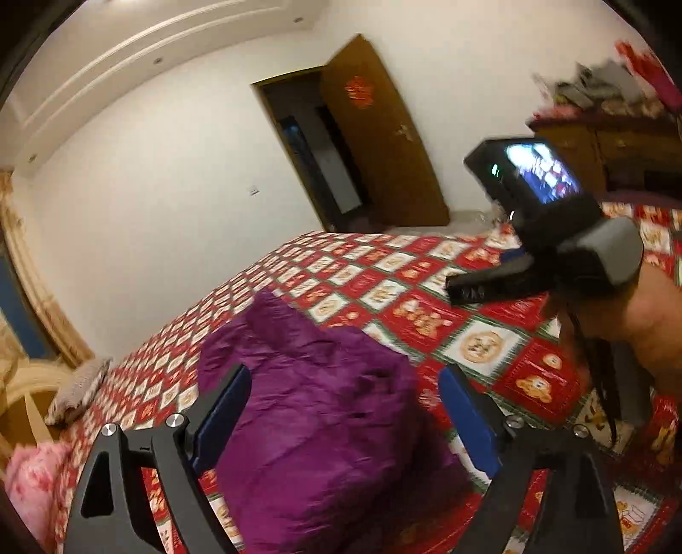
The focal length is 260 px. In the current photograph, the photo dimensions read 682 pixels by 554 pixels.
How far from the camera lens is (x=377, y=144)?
92.38 inches

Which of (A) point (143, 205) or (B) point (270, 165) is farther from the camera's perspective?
(B) point (270, 165)

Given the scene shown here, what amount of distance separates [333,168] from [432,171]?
2.326m

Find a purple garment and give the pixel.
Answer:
[324,416]

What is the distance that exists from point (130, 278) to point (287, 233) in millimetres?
1525

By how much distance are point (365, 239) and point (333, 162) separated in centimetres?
369.5

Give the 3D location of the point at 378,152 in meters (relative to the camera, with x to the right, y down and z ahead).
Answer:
(0.359, -1.451, 2.403)

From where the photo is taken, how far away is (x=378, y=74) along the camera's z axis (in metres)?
1.669

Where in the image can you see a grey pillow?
(76, 397)

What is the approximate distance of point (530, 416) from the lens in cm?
17.7

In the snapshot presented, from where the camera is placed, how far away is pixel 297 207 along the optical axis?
237.5cm

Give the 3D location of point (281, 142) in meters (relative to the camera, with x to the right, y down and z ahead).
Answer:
(-0.593, -1.439, 2.145)

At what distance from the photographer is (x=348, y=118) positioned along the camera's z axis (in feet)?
7.785

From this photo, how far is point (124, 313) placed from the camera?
1.683 m

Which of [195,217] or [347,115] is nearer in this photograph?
[195,217]

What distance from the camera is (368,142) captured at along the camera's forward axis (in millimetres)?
2423

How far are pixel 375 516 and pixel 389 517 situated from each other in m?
0.012

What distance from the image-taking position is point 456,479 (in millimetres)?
163
